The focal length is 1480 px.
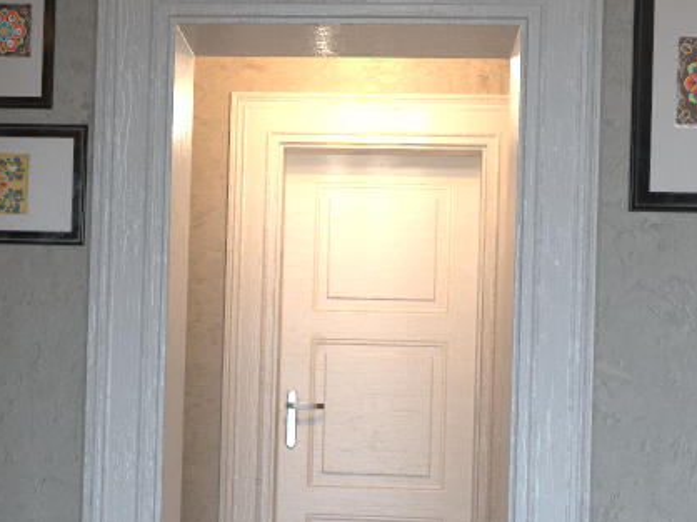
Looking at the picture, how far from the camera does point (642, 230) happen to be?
3.98m

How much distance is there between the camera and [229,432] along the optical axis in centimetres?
574

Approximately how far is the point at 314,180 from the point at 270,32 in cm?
187

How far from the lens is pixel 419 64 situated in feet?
19.3

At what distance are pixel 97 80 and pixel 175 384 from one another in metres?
0.87

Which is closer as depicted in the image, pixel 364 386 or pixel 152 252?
pixel 152 252

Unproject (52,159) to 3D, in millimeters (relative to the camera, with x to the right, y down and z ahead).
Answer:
(-809, -277, 4039)

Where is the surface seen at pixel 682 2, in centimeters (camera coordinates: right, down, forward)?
(88, -68, 403)

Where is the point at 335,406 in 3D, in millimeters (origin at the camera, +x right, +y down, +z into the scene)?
(-51, 583, 5916)

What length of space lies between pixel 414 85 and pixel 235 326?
45.9 inches

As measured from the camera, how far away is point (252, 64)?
5.90 metres

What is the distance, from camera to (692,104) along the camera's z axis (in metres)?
4.00

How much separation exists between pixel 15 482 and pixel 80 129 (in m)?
0.98

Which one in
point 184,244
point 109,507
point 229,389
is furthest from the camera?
point 229,389

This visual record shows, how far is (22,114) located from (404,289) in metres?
2.26

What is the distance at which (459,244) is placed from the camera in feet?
19.6

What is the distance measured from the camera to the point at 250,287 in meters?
5.80

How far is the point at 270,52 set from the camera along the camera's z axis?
4.39m

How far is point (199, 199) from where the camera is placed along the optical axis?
585cm

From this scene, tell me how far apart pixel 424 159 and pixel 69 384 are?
2.41m

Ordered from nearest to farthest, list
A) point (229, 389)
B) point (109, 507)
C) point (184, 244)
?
point (109, 507) → point (184, 244) → point (229, 389)

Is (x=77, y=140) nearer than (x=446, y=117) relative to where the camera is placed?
Yes
